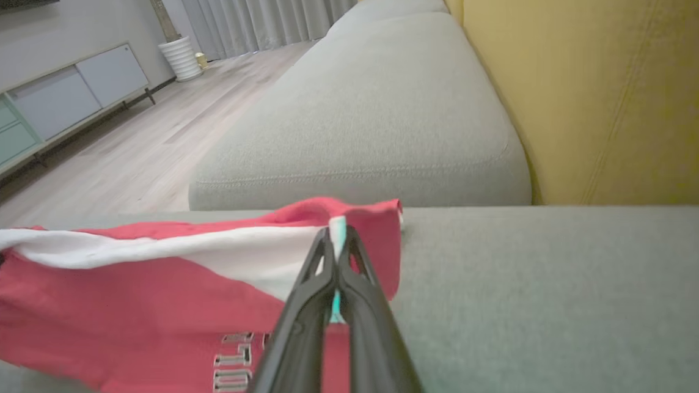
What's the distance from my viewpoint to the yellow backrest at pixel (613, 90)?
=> 11.6 inches.
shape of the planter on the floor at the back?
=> round, tapering toward the bottom
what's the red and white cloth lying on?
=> the grey sofa seat
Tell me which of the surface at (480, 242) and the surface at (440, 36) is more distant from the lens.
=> The surface at (440, 36).
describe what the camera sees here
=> A gripper holds a red and white garment with lettering over a grey sofa with a yellow backrest, with a low cabinet, a potted plant and curtains in the background.
